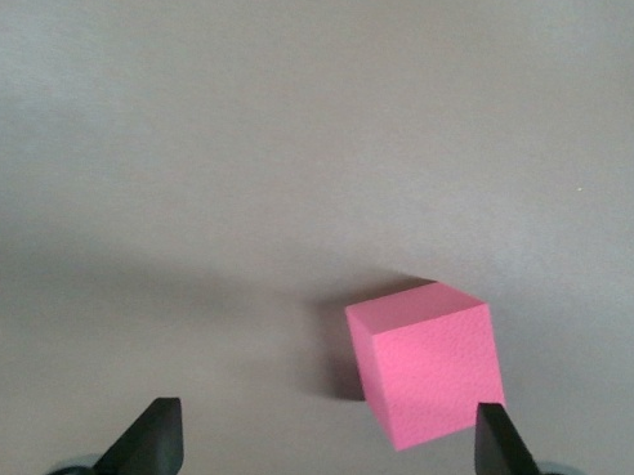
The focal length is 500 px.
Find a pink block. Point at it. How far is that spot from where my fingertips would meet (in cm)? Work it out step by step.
Where the fingertips would meet: pixel (329, 427), depth ≈ 16.4 cm
Pink block: pixel (424, 339), depth ≈ 23.4 cm
Forward = object depth - fingertip depth = 23.4 - 16.4 = 7.0 cm
Right of the fingertips ≈ 4.0 cm
Down from the fingertips ≈ -1.5 cm
Total distance = √(forward² + right² + down²) = √(7.0² + 4.0² + (-1.5)²) = 8.2 cm
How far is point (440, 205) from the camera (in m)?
0.290
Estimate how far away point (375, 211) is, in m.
0.282
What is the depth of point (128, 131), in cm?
25.0
